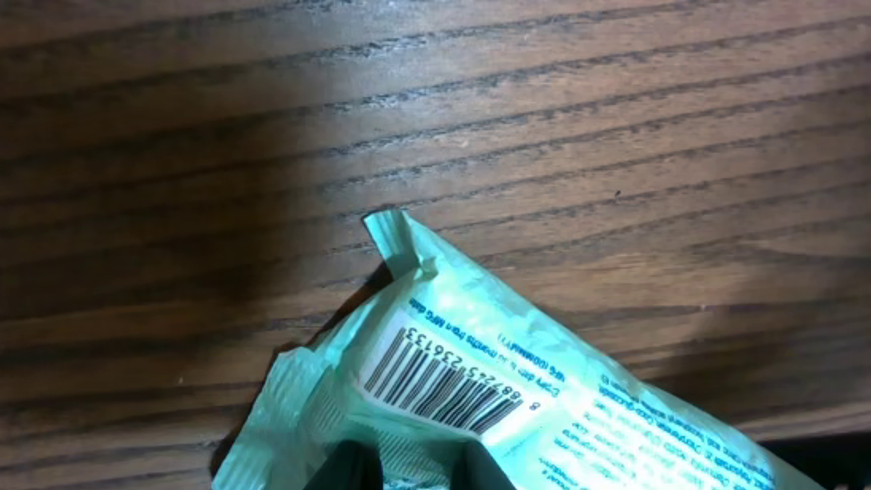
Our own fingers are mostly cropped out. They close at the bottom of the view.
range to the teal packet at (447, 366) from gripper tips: 2.4cm
